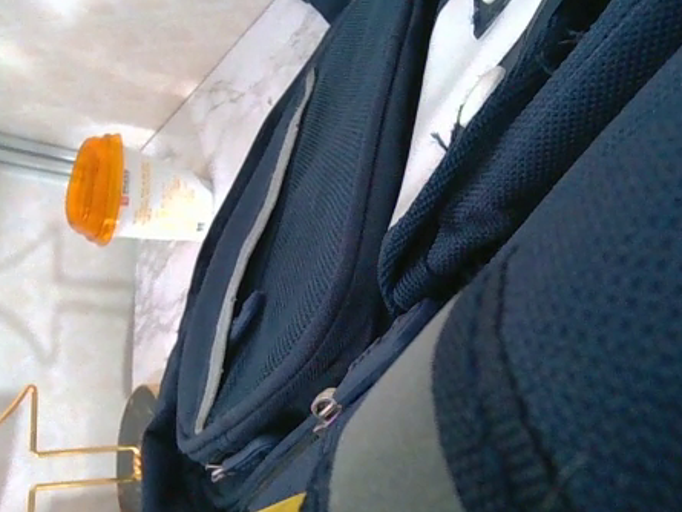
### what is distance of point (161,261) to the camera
67.3 centimetres

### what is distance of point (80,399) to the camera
74.2 centimetres

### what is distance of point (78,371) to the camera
74.9 centimetres

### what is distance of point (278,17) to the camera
51.5 centimetres

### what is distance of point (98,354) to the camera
77.0 centimetres

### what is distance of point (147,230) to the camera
54.0 centimetres

